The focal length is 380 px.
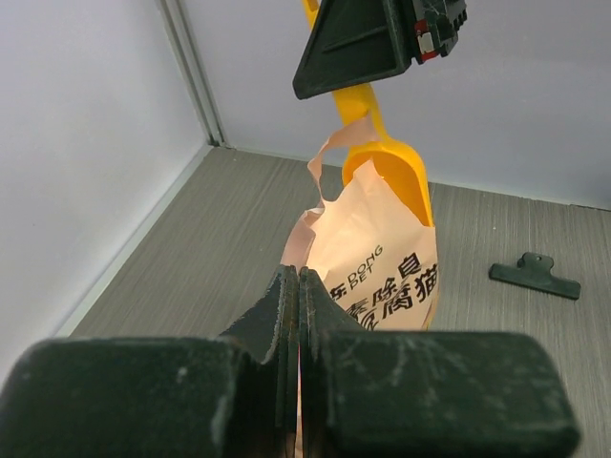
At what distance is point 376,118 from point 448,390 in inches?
9.46

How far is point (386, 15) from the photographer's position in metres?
0.194

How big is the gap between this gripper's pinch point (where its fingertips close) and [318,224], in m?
0.073

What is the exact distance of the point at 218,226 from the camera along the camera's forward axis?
58.6 cm

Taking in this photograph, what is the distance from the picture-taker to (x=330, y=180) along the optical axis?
62.5cm

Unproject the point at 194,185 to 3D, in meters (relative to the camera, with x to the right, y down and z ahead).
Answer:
(-0.195, -0.079, 0.653)

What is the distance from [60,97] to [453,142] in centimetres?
55.0

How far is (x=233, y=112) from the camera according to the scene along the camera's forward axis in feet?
2.303

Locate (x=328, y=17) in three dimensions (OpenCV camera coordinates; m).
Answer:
(0.013, -0.121, 0.210)

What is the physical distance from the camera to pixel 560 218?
0.530m

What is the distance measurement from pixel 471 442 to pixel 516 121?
0.604 metres

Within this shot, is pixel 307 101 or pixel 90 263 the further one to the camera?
pixel 307 101

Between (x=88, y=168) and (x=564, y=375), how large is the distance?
63.8 centimetres

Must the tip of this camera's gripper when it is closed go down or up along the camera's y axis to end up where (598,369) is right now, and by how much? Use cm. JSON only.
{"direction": "down", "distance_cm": 13.1}

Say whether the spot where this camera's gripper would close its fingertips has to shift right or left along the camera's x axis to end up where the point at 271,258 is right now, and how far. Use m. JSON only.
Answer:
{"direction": "left", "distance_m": 0.046}

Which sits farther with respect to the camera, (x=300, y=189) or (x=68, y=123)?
(x=300, y=189)

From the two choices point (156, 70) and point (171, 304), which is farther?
point (156, 70)

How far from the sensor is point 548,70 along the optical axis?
47.0cm

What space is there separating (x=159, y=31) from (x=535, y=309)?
0.663 meters

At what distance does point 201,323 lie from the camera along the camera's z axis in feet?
1.580

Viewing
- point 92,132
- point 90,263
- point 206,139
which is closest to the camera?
point 92,132

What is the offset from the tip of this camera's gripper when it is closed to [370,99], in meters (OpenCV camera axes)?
(0.045, -0.104, 0.094)

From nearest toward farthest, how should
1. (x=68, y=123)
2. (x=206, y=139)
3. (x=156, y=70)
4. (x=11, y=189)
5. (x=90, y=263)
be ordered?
(x=11, y=189)
(x=68, y=123)
(x=90, y=263)
(x=156, y=70)
(x=206, y=139)

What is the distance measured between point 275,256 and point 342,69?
351 millimetres

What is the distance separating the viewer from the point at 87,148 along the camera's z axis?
1.658ft

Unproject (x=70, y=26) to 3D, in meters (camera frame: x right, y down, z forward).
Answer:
(-0.286, -0.248, 0.449)

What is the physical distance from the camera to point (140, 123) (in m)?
0.585
